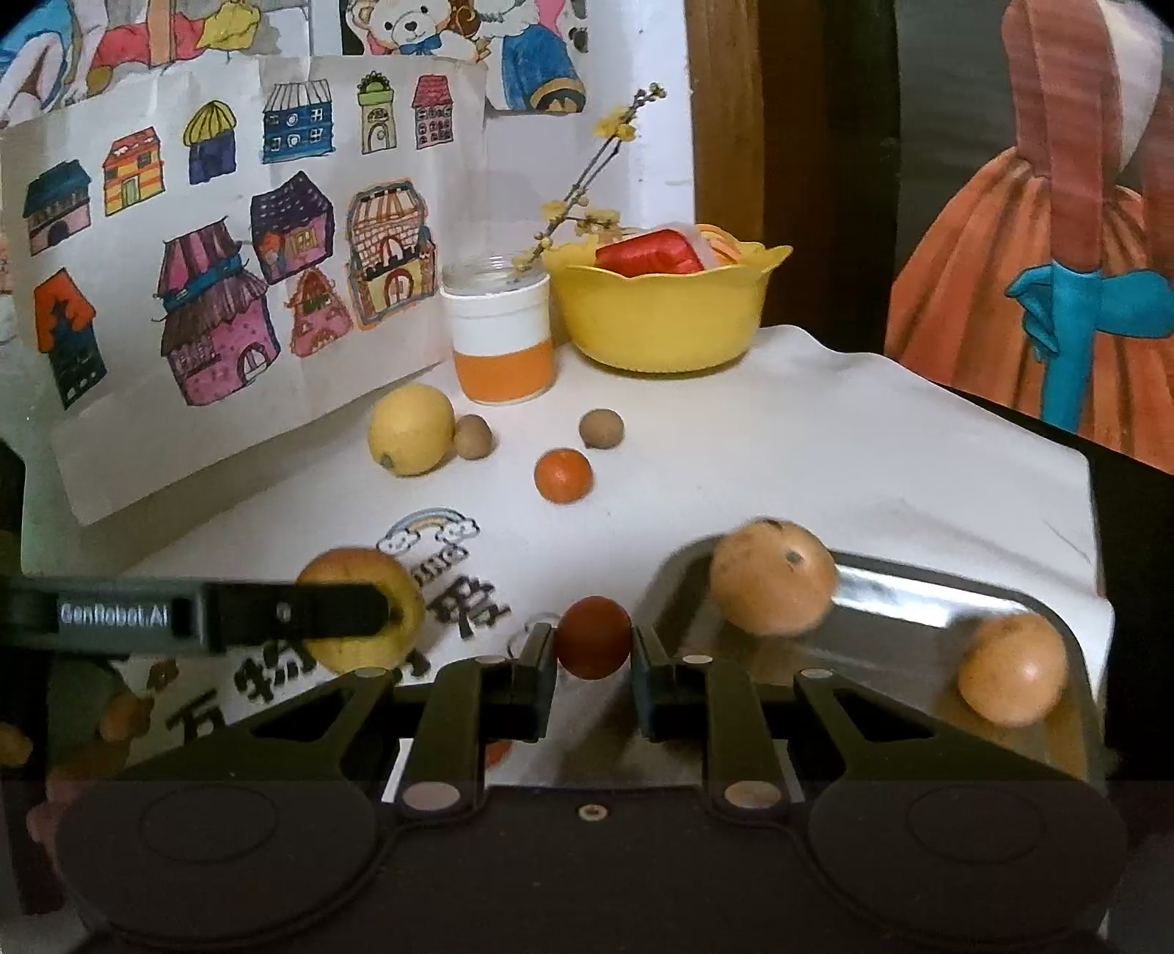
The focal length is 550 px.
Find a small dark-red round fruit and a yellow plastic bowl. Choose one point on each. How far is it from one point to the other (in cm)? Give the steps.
Small dark-red round fruit: pixel (591, 635), depth ≈ 13.7 cm
Yellow plastic bowl: pixel (661, 322), depth ≈ 38.9 cm
Difference in the image plane ≈ 17.6 cm
Depth difference = 38.9 - 13.7 = 25.2 cm
Distance = √(difference in the image plane² + depth difference²) = √(17.6² + 25.2²) = 30.7 cm
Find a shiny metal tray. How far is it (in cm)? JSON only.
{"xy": [917, 609], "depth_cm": 21.6}
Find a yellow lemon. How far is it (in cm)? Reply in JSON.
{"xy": [411, 430], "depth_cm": 31.7}
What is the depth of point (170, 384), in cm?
26.2
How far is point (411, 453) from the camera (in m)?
0.321
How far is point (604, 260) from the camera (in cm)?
45.5
